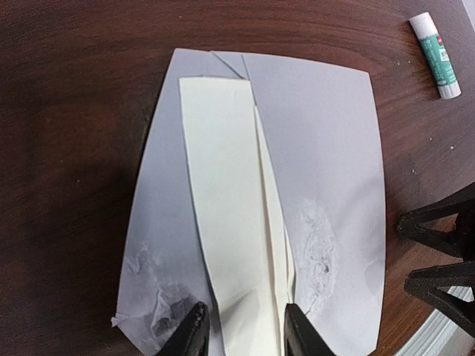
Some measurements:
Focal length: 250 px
1. If y coordinates were measured upward from the bottom edge of the photo, which of the white folded letter or the pale grey envelope would have the larger y?
a) the pale grey envelope
b) the white folded letter
a
2. Sweeping across the image from its right edge, which of the white folded letter or the pale grey envelope would the gripper draw level with first?
a) the white folded letter
b) the pale grey envelope
b
3. Is a leftward sweep from the image centre the one that risks meeting the pale grey envelope?
a) no
b) yes
a
4. If a waterline drawn on the image rose steadily from its bottom edge, which of the white folded letter or the pale grey envelope would it reach first?
a) the pale grey envelope
b) the white folded letter
b
